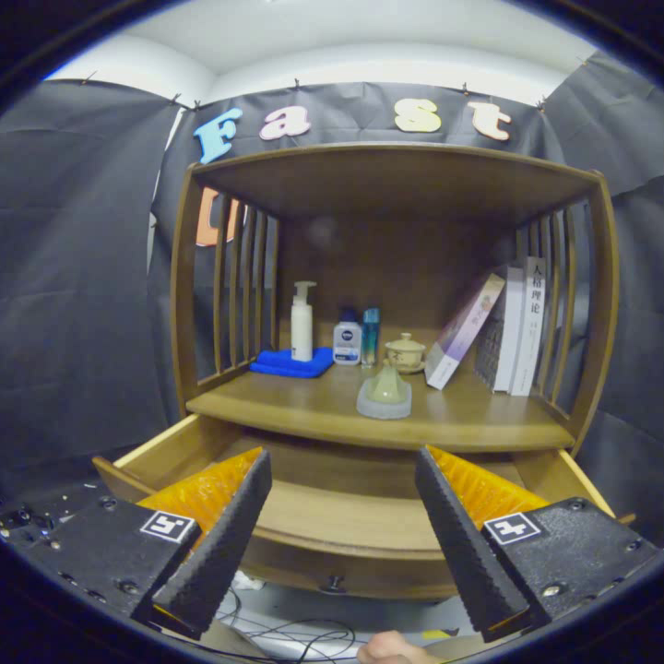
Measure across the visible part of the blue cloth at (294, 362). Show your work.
Physical size ≈ 15.7 cm
Edges: (254, 362), (332, 362)
Apparent size = 332 - 254 = 78 px
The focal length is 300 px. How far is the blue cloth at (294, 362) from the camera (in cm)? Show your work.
Distance from the camera = focal length × physical size / apparent size = 300 × 15.7 / 78 = 60.4 cm
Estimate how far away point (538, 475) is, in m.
0.308
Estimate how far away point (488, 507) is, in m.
0.082
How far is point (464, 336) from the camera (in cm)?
47.1
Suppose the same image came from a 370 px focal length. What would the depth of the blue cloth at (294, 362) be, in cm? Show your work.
Distance from the camera = focal length × physical size / apparent size = 370 × 15.7 / 78 = 74.5 cm
